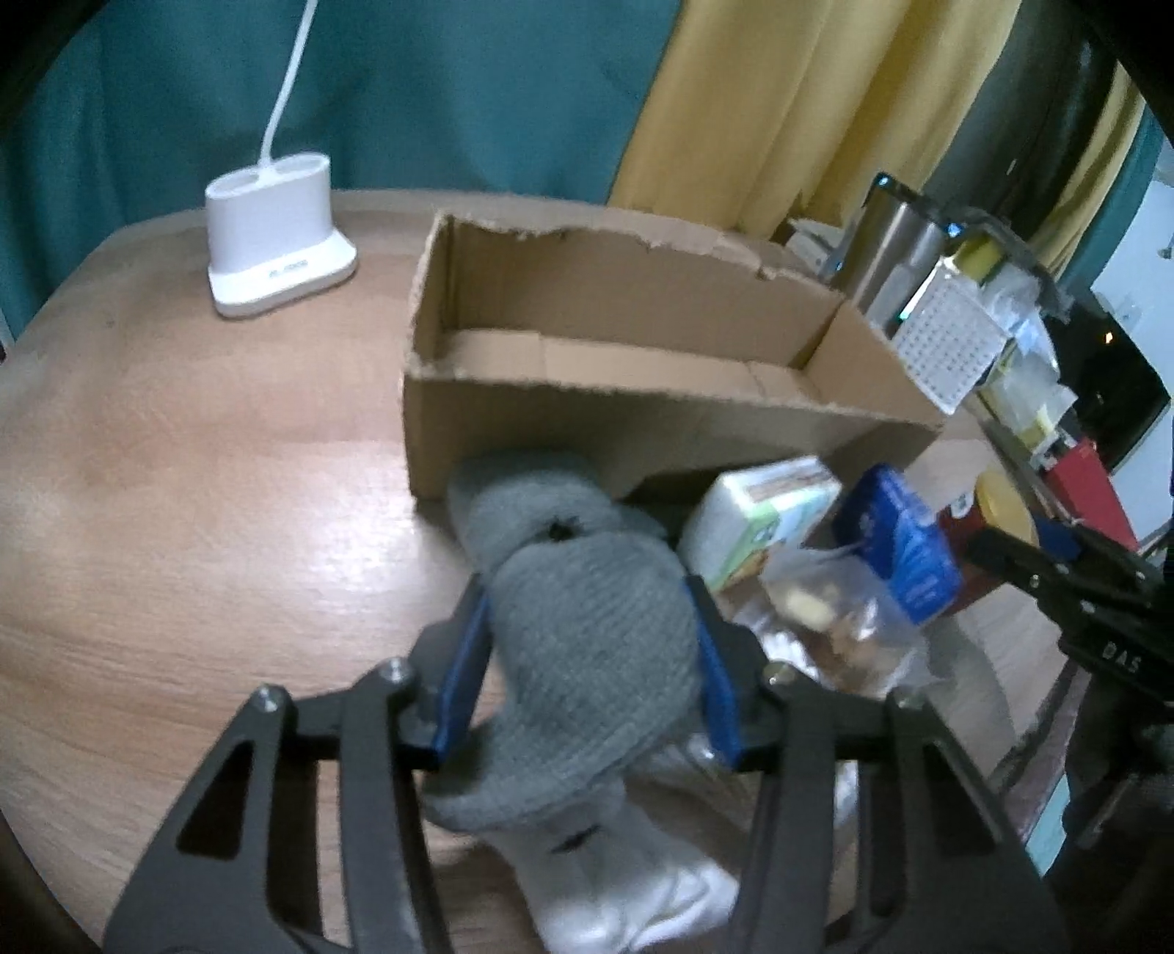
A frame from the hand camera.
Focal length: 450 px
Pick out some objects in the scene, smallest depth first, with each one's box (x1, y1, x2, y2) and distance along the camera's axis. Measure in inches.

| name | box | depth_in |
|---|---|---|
| clear plastic bag | [636, 550, 935, 831] | 5.5 |
| white green small box | [677, 456, 842, 592] | 5.5 |
| blue plastic package | [832, 465, 962, 624] | 6.5 |
| white plastic device | [205, 0, 357, 318] | 8.3 |
| cardboard box | [404, 214, 943, 500] | 10.2 |
| stainless steel kettle | [820, 172, 1071, 329] | 11.3 |
| white perforated plastic basket | [892, 261, 1009, 414] | 12.0 |

